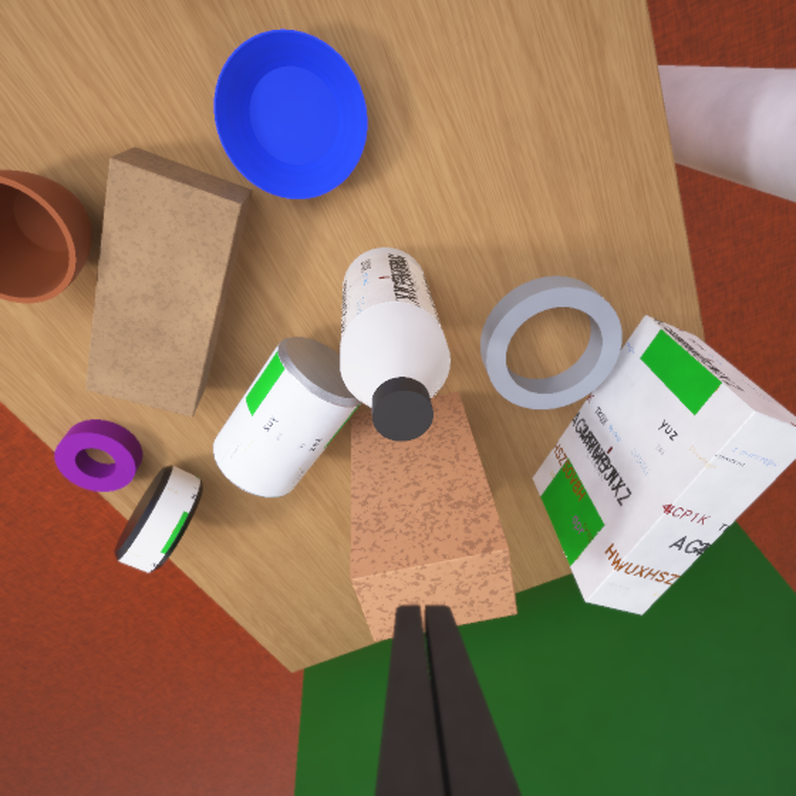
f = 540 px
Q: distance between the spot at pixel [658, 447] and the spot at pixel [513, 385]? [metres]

About 0.114 m

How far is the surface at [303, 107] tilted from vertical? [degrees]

About 90°

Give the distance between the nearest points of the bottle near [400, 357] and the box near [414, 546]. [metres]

About 0.072 m

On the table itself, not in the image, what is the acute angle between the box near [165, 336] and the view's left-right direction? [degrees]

About 69°

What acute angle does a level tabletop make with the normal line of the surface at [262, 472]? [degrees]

About 89°

